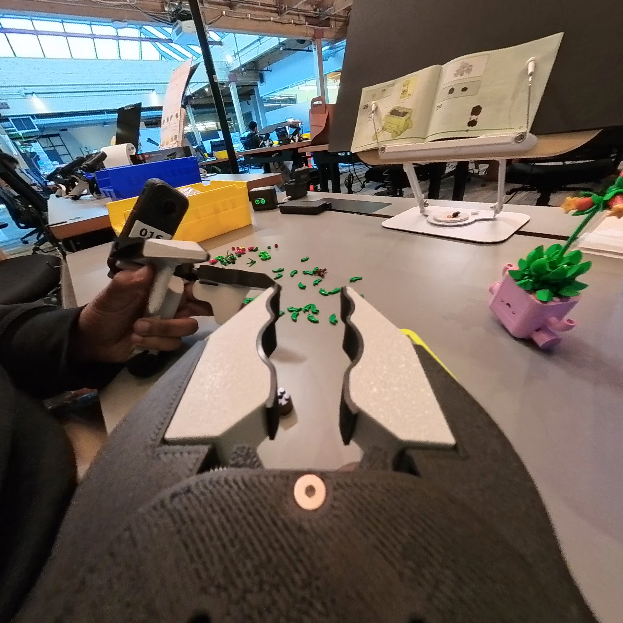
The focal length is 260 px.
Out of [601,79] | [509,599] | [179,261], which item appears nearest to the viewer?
[509,599]

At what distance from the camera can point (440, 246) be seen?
428 mm

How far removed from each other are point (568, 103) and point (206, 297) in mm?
462

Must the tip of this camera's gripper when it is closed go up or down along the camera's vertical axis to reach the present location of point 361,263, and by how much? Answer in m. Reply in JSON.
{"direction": "up", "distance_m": 0.062}

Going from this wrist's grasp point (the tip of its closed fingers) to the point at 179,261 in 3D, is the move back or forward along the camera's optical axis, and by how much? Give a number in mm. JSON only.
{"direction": "forward", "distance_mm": 40}

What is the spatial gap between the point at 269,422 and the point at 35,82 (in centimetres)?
787.2

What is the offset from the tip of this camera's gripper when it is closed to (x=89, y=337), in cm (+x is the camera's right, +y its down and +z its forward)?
(-21.2, 4.0, 9.6)

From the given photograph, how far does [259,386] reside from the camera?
7.6 cm

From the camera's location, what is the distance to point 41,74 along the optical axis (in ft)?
15.273

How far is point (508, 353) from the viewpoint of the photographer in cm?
22.7

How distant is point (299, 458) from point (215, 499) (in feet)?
0.474

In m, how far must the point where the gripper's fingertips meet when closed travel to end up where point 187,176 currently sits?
0.991

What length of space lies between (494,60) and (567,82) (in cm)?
9.5

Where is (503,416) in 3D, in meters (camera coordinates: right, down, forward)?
(0.134, 0.073, 0.182)

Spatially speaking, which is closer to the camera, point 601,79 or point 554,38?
point 601,79

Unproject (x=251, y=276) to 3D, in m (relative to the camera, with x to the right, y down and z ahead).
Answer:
(-0.061, -0.035, 0.268)

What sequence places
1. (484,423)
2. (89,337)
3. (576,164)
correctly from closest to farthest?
1. (484,423)
2. (89,337)
3. (576,164)

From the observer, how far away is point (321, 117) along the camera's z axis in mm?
2183

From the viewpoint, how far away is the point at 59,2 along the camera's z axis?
393.2 cm

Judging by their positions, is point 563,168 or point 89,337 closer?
point 89,337

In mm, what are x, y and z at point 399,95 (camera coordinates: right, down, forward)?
(145, -356, 430)

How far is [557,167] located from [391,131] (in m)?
1.839

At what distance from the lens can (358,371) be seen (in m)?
0.082

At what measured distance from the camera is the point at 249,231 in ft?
2.104

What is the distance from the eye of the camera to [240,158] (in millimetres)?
4140

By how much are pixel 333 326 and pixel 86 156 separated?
1553 mm

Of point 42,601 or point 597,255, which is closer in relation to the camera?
point 42,601
